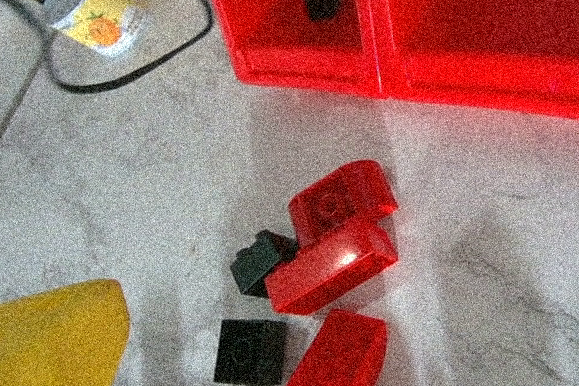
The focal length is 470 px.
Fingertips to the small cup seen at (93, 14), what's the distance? 17.5 inches
